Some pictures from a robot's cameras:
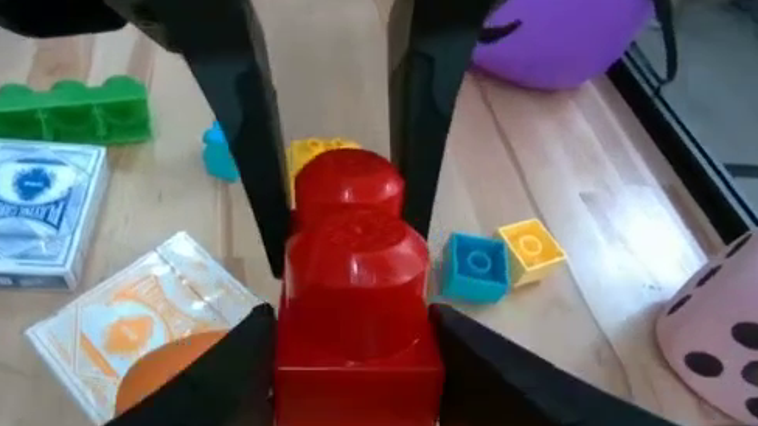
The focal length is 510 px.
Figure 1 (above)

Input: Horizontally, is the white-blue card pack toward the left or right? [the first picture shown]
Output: left
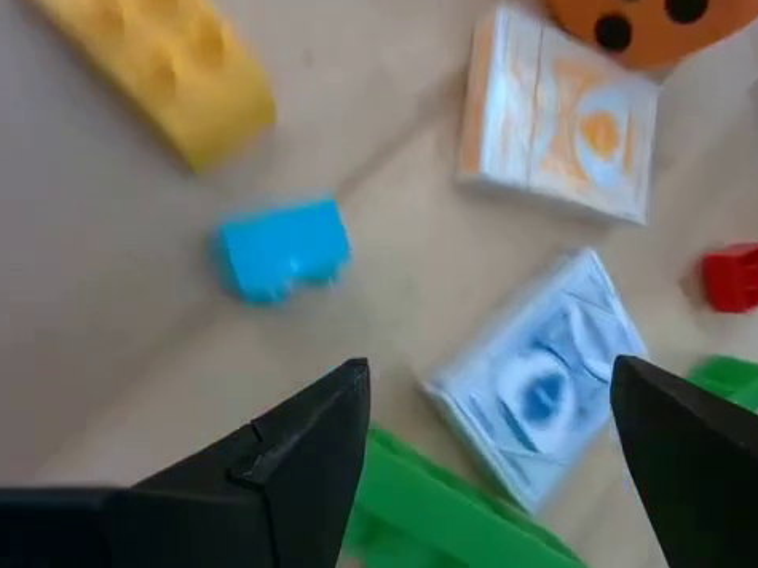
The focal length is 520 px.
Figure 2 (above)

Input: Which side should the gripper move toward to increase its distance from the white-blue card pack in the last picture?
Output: left
